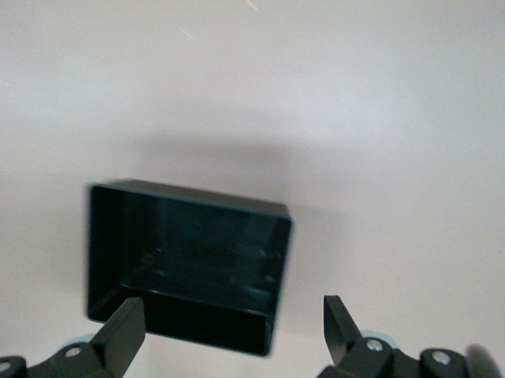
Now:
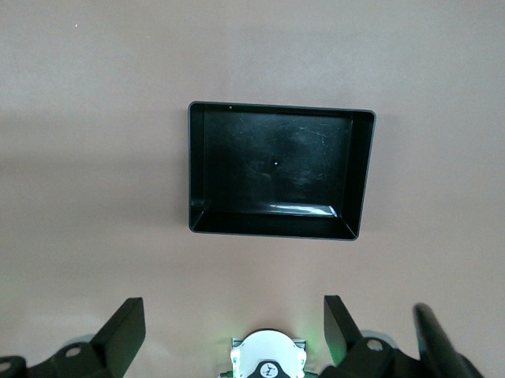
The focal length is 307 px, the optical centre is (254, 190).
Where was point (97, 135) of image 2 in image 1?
[14, 196]
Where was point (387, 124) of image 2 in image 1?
[325, 223]
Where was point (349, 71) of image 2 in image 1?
[282, 159]
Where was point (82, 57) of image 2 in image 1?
[2, 116]
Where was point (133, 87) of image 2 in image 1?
[52, 152]
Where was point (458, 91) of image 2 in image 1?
[409, 195]
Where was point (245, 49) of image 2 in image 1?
[169, 125]
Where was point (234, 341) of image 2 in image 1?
out of view
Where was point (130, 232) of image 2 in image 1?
[42, 300]
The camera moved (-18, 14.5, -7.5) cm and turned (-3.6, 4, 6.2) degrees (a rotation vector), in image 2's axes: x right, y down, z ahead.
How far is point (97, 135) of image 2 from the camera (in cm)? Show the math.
In image 1: (14, 196)
Lens distortion: small
Without the rotation = (14, 196) rotated by (3.6, -4, -6.2) degrees = (-21, 205)
Disparity in x = -21 − 97 = -118 px
Pixels from centre = -21 − 254 = -275 px
Depth = (focal length × move right − pixels from centre × move ahead) / disparity = (307 × (-18) − (-275) × (-7.5)) / (-118) = (-5526 − 2062.5) / (-118) = -7588.5 / (-118) = 64.3 cm
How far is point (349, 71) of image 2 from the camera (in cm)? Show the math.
In image 1: (282, 159)
Lens distortion: small
Without the rotation = (282, 159) rotated by (3.6, -4, -6.2) degrees = (256, 138)
Disparity in x = 256 − 349 = -93 px
Pixels from centre = 256 − 254 = 2 px
Depth = (focal length × move right − pixels from centre × move ahead) / disparity = (307 × (-18) − 2 × (-7.5)) / (-93) = (-5526 − (-15)) / (-93) = -5511 / (-93) = 59.3 cm
